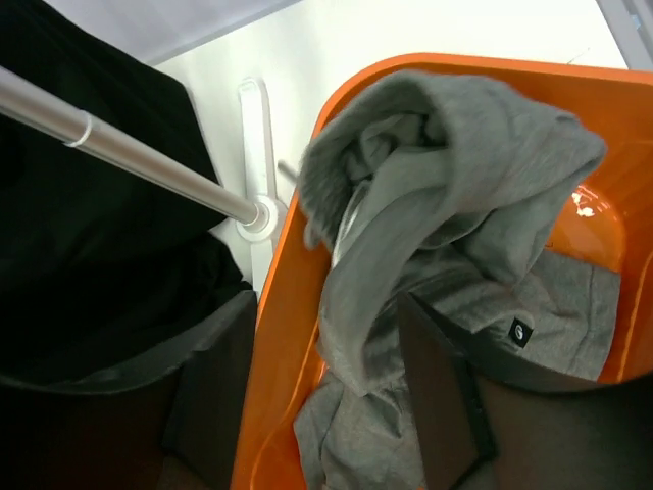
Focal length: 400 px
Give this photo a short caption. Grey clothing in an orange tub
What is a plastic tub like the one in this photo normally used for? Holding or carrying things, such as laundry
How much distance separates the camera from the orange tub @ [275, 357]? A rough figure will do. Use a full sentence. The camera sees the orange tub @ [275, 357] at a depth of 0.32 metres.
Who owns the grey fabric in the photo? I can't tell from the photo who owns it.
